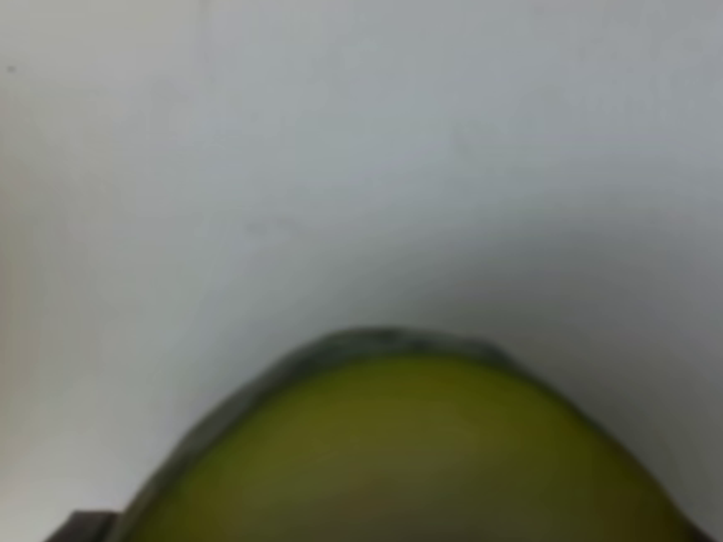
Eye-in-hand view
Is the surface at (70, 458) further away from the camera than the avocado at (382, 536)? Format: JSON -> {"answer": true}
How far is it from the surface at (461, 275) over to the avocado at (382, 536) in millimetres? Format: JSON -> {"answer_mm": 48}
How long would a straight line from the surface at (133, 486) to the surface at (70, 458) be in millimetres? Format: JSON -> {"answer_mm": 10}
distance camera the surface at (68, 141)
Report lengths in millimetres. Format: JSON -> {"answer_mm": 130}
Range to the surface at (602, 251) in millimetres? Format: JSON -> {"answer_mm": 123}
